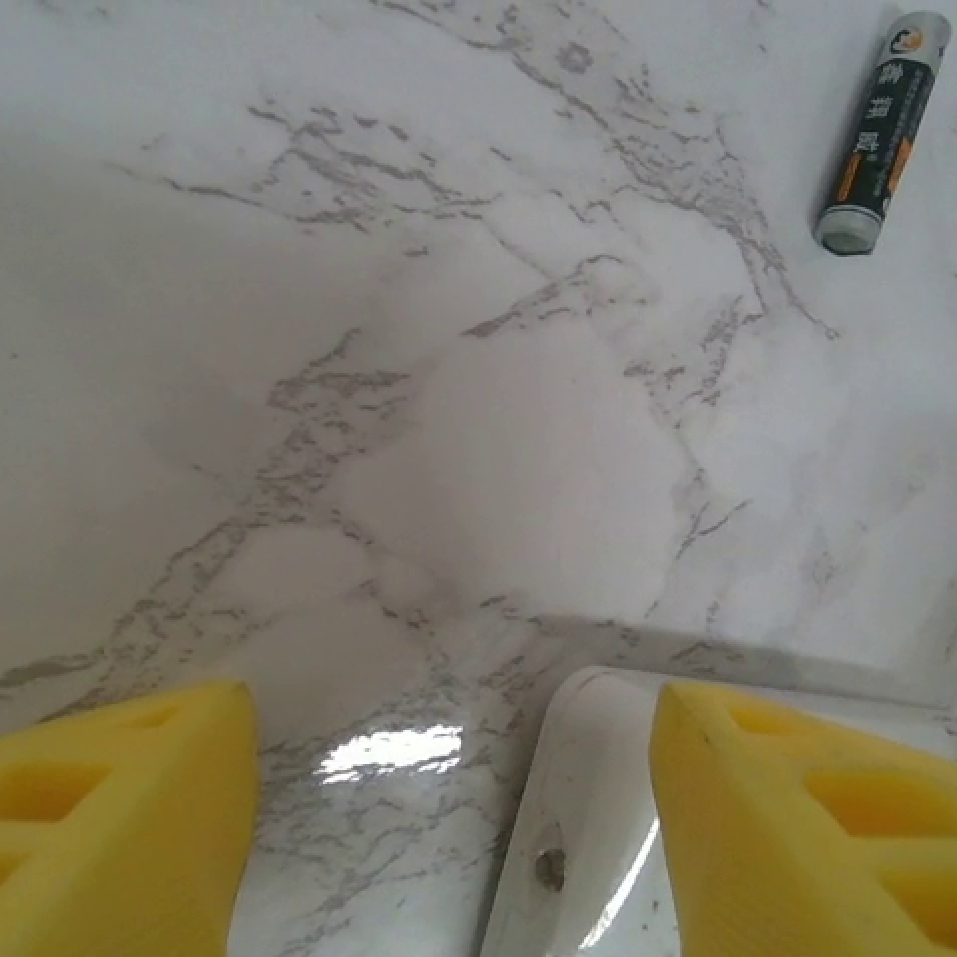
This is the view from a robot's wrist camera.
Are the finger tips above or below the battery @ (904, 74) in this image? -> below
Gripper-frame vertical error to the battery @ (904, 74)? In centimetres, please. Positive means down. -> -6.7
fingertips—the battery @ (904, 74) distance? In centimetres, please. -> 13.1
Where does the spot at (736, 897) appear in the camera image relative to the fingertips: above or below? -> below
